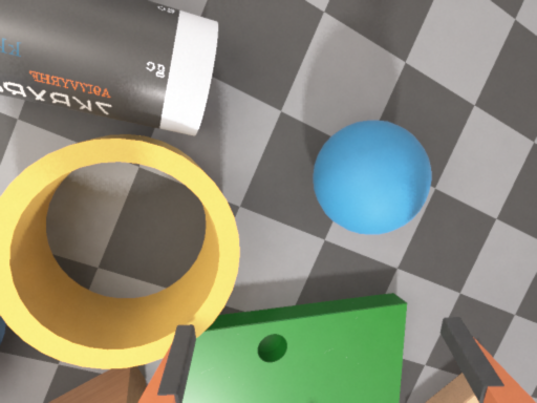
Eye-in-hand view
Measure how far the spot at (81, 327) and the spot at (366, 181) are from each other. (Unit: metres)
0.136
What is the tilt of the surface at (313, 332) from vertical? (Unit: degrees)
90
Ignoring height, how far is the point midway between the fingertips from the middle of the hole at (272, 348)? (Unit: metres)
0.040
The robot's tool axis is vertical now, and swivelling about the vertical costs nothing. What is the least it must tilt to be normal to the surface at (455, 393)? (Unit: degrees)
90
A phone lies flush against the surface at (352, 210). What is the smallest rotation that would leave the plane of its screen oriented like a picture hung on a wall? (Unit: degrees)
40
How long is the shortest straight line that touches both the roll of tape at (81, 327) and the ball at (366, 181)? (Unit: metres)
0.045
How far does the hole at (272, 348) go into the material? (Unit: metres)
0.010
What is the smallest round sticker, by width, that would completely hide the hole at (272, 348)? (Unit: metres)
0.017
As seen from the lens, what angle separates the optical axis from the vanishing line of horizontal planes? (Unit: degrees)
71
